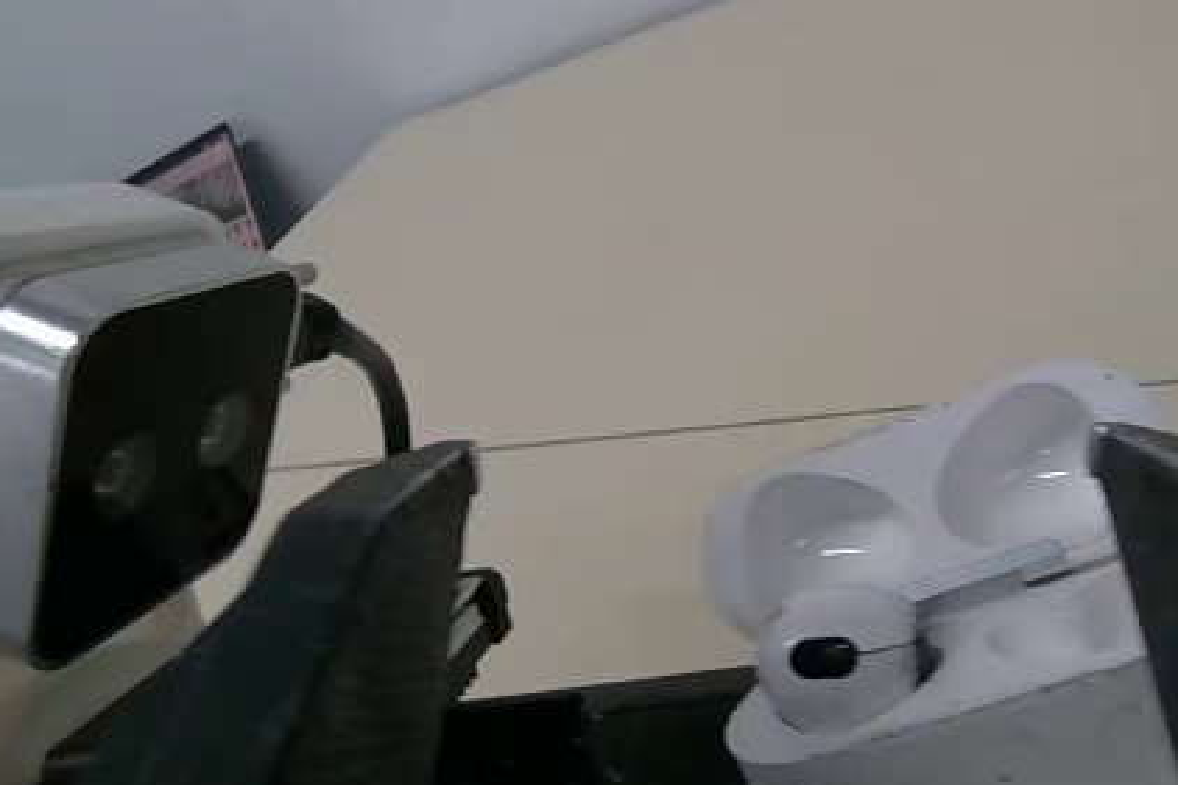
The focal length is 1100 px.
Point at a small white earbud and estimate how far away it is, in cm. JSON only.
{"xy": [844, 657], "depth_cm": 10.8}
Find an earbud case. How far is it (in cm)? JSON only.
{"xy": [1031, 755], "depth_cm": 9.9}
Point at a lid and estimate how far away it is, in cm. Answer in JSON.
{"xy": [975, 495], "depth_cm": 12.3}
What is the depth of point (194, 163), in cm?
95.2
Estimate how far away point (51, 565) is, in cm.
9.7
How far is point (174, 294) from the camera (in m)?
0.106
